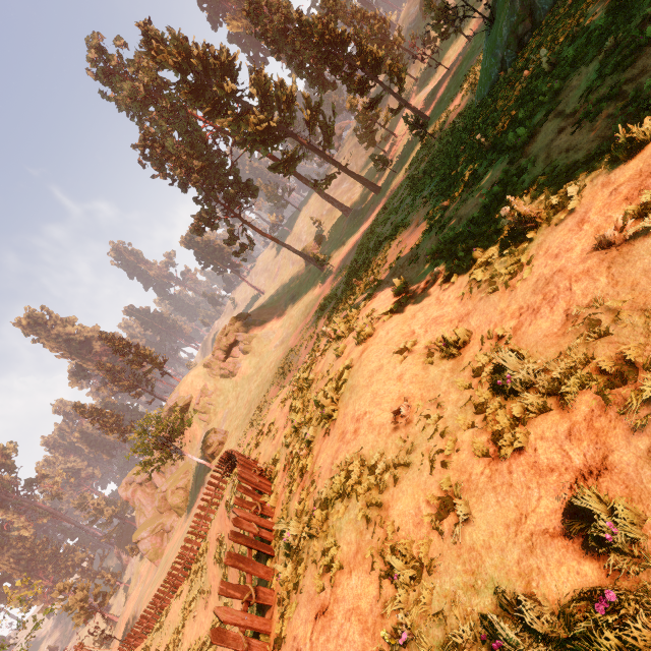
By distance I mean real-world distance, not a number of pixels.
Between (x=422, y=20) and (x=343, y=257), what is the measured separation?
49.7 meters

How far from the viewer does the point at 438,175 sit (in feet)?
63.5

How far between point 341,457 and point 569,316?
4.79m

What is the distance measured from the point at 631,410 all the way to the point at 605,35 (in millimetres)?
10717

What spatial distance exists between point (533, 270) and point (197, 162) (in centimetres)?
4617

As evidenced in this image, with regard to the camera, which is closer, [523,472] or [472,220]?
[523,472]

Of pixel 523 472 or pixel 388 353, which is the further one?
pixel 388 353

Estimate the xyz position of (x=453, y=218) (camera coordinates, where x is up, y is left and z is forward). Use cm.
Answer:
(407, -484, 1234)

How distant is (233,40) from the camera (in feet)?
241

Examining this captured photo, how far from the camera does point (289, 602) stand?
605cm

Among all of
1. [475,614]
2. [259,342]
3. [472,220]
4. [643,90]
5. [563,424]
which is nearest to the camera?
[475,614]

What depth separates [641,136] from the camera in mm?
5016

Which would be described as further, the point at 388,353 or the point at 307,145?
the point at 307,145

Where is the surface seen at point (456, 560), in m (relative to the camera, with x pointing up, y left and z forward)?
(-2.83, -1.57, 3.91)

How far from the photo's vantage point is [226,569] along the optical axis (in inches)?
656

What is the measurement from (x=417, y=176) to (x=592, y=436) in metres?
25.9

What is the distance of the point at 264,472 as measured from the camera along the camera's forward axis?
1298 centimetres

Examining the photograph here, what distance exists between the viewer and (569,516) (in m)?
3.31

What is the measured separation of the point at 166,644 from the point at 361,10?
74.7 metres

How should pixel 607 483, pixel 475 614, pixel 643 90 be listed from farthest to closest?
1. pixel 643 90
2. pixel 475 614
3. pixel 607 483

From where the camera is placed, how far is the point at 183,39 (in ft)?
117

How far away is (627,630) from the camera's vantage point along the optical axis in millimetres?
2557

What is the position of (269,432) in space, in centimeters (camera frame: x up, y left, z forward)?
(-505, 265, 1530)
